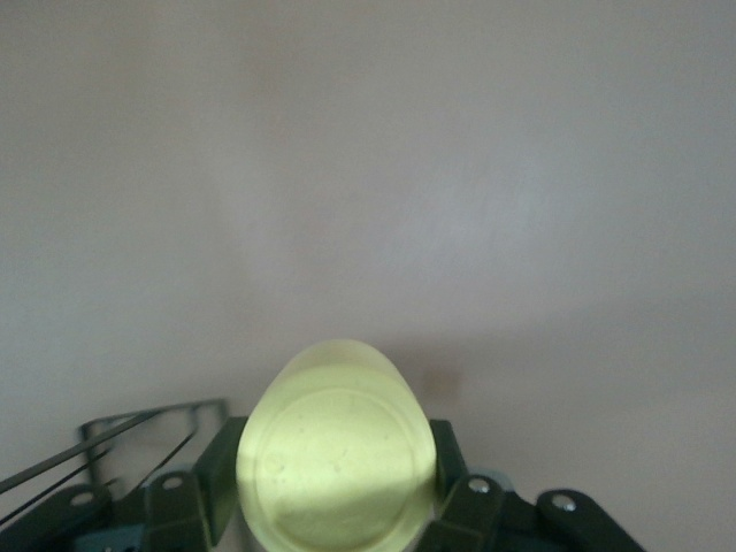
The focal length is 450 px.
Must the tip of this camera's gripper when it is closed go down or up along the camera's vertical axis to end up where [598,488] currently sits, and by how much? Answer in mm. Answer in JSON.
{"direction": "down", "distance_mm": 101}

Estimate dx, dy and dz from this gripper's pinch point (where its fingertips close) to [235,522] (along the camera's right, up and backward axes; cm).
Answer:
(-10.3, -14.6, -20.7)

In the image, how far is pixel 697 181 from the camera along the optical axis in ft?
1.079

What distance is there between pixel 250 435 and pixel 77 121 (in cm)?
39.6

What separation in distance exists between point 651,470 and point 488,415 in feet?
0.415

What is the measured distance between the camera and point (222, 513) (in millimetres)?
131

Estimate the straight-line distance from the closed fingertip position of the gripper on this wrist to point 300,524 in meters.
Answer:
0.047

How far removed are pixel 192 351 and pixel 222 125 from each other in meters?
0.193

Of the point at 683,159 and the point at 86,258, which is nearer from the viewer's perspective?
the point at 683,159

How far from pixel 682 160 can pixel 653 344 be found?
0.140m

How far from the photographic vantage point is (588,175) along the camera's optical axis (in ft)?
1.111

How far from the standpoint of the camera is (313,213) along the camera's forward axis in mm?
365

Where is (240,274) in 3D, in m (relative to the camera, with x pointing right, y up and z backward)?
(-0.109, 0.003, -0.372)

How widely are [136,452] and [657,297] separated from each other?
1.453 feet

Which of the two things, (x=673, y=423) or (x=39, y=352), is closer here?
(x=673, y=423)

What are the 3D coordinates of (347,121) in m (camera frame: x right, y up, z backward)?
(-0.019, 0.128, -0.362)

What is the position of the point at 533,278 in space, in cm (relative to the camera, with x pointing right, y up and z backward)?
(12.5, -0.1, -34.3)

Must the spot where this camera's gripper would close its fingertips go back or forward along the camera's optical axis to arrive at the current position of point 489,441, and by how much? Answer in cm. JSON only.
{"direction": "forward", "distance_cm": 18.3}

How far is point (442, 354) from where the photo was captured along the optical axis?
352 millimetres

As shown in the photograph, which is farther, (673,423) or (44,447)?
(44,447)

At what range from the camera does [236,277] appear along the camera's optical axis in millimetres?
372

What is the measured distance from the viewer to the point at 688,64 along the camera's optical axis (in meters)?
0.330

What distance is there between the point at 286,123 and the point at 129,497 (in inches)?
12.41

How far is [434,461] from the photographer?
0.128 metres

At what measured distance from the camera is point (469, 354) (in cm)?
34.9
